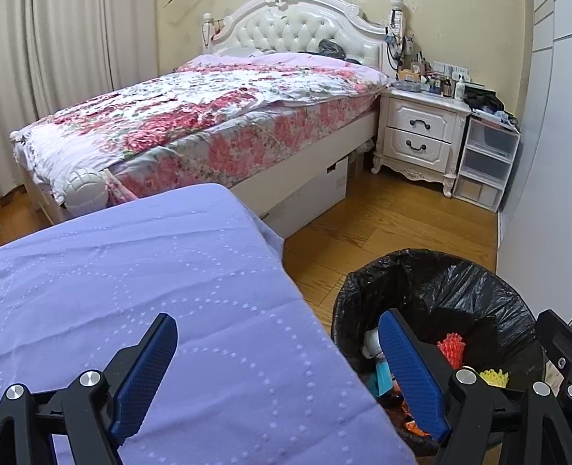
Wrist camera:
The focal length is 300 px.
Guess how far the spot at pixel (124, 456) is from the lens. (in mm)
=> approximately 120 millimetres
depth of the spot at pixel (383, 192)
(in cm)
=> approximately 163.8 centimetres
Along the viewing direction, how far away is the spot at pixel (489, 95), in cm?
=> approximately 127.1 centimetres
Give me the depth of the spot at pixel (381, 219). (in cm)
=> approximately 142.1 centimetres
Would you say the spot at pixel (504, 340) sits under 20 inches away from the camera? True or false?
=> true
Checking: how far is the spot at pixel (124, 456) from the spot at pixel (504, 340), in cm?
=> approximately 41.2 centimetres
